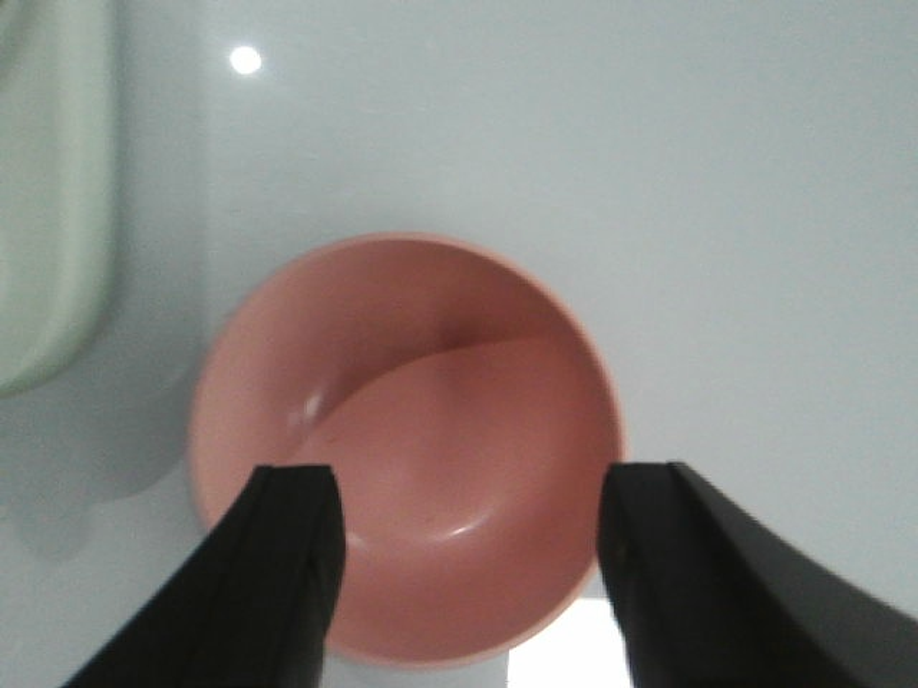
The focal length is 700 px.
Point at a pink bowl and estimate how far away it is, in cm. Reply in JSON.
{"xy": [396, 359], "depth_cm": 24.5}
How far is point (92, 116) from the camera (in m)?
0.26
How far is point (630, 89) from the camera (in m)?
0.28
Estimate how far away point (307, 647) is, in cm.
8.6
